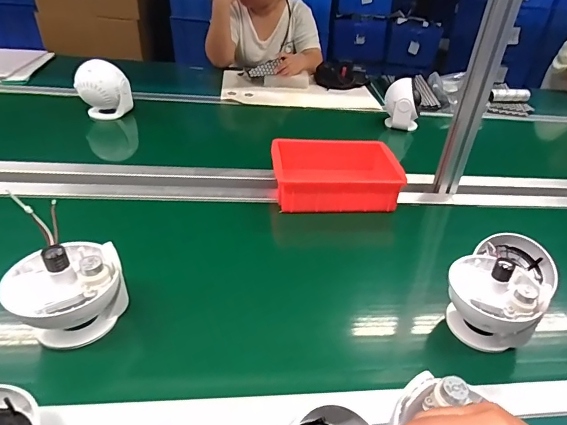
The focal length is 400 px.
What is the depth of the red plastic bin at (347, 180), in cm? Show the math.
Opposite edges: (274, 177), (407, 177)
Actual size: about 26.1 cm
Size in pixels = 407 - 274 = 133 px
Distance = focal length * actual size / size in pixels = 400 * 26.1 / 133 = 78.5 cm
